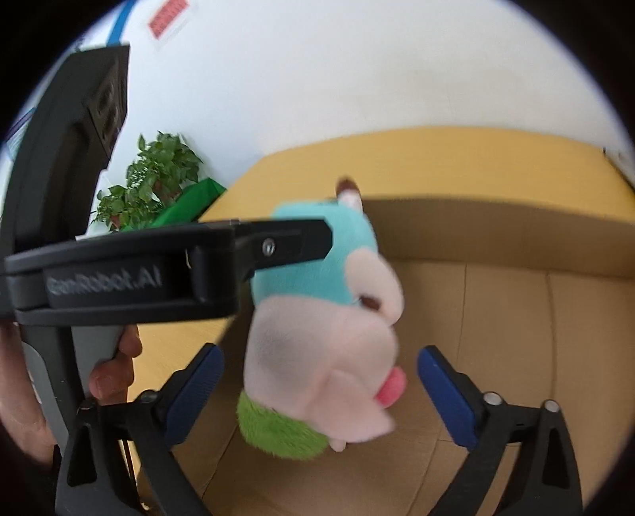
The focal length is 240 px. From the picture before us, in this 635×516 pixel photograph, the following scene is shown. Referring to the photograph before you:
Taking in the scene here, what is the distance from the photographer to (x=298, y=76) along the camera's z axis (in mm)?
556

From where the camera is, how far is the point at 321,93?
1.929 feet

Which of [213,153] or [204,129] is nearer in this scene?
[204,129]

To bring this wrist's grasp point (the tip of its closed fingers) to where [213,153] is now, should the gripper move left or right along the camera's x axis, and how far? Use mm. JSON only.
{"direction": "left", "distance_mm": 471}

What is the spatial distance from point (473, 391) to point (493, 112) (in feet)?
2.385

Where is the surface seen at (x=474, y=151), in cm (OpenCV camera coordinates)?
(24.4, -19.5, 29.2)

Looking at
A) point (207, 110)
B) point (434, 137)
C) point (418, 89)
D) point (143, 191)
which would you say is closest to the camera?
point (434, 137)

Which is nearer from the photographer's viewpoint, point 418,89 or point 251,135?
point 418,89

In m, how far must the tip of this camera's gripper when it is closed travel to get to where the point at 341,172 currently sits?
0.328

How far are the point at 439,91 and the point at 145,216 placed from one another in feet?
4.144

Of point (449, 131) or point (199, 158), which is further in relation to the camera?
point (199, 158)

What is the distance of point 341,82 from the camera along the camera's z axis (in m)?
0.540

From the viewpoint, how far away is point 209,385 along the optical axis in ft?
0.305

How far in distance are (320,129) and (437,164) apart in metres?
0.538

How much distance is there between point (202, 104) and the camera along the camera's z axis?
0.716 metres

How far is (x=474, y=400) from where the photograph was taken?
62 mm

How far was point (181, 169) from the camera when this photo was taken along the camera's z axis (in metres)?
0.894

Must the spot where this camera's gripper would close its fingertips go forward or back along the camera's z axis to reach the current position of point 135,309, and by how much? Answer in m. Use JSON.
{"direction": "back", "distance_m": 0.074}

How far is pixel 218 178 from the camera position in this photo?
1.044 m

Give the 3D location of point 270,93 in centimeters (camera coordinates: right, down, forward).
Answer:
(-16.0, -59.6, 63.0)

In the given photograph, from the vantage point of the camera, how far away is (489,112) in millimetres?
427

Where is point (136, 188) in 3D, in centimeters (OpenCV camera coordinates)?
(-84.4, -39.9, 84.0)

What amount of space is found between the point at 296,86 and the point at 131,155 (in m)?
1.272

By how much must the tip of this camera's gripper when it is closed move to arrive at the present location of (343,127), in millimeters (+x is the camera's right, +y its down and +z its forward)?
(75, -500, 535)

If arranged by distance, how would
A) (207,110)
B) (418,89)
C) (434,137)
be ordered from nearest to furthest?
(434,137) < (418,89) < (207,110)

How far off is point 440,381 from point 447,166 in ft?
1.022

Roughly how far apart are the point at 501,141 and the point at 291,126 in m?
0.659
